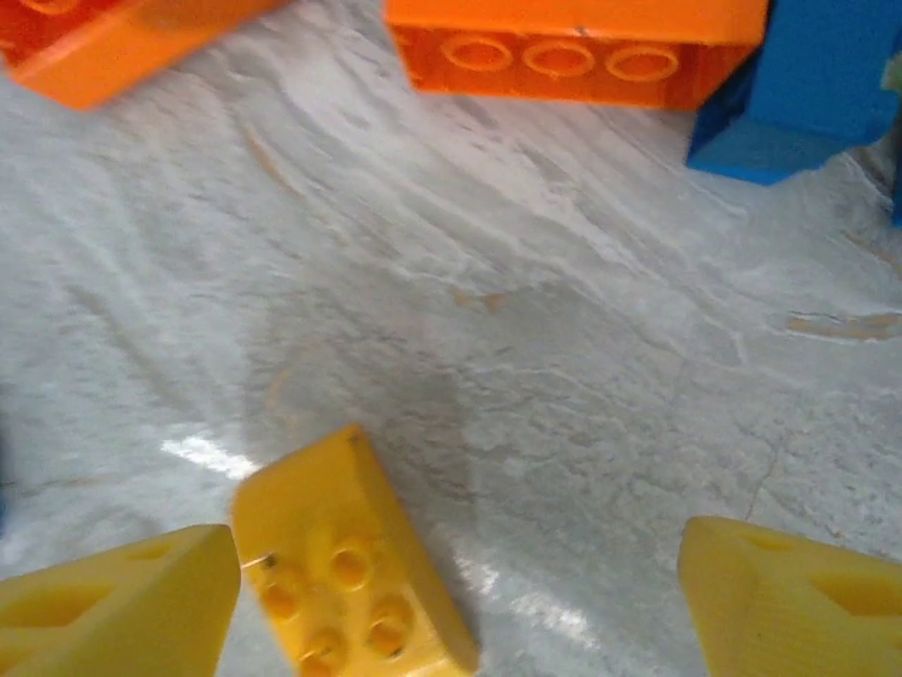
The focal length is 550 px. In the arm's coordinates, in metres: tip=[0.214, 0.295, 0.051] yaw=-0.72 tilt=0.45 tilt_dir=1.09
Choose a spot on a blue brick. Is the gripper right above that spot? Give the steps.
Blue brick: at (825, 85)
Going straight down, the gripper lands at: (475, 490)
Offset right in the image: about 0.062 m
Offset up in the image: about 0.075 m
Image right, in the arm's axes = (cos(yaw), sin(yaw)) = (cos(-0.72), sin(-0.72)) = (0.752, -0.659)
Image up, in the arm's axes = (-sin(yaw), cos(yaw)) = (0.659, 0.752)
Move = offset right * image right + offset up * image up = 0.062 * (0.752, -0.659) + 0.075 * (0.659, 0.752) = (0.096, 0.016) m
Goal = tip + move = (0.214, 0.295) + (0.096, 0.016) = (0.310, 0.311) m
Length of the move = sqrt(0.096^2 + 0.016^2) = 0.097 m
Lined up (within 0.02 m)? 0.097 >= 0.02, so no
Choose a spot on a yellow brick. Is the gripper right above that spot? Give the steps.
Yellow brick: at (346, 564)
Going straight down, the gripper lands at: (475, 490)
Offset right in the image: about -0.025 m
Offset up in the image: about -0.010 m
Image right, in the arm's axes = (cos(yaw), sin(yaw)) = (cos(-0.72), sin(-0.72)) = (0.752, -0.659)
Image up, in the arm's axes = (-sin(yaw), cos(yaw)) = (0.659, 0.752)
Move = offset right * image right + offset up * image up = -0.025 * (0.752, -0.659) + (-0.010) * (0.659, 0.752) = (-0.025, 0.009) m
Goal = tip + move = (0.214, 0.295) + (-0.025, 0.009) = (0.189, 0.304) m
Length of the move = sqrt((-0.025)^2 + 0.009^2) = 0.027 m
Lined up (within 0.02 m)? 0.027 >= 0.02, so no
